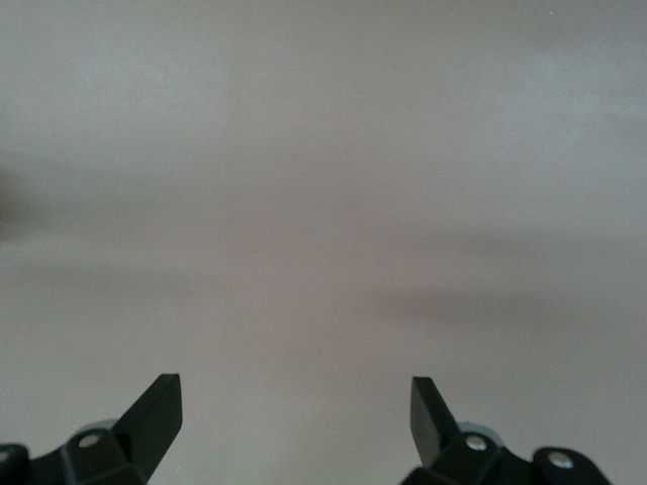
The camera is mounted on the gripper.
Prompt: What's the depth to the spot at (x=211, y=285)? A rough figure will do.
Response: 51 cm.

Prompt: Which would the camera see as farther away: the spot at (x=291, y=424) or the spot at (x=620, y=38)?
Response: The spot at (x=291, y=424).

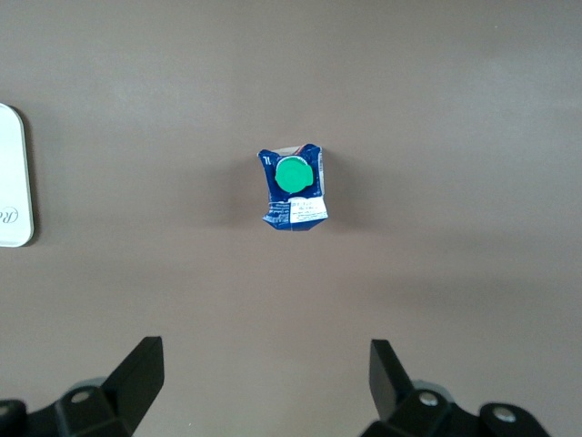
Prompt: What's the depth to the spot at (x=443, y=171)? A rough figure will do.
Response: 50 cm.

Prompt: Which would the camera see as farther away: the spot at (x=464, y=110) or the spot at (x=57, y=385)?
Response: The spot at (x=57, y=385).

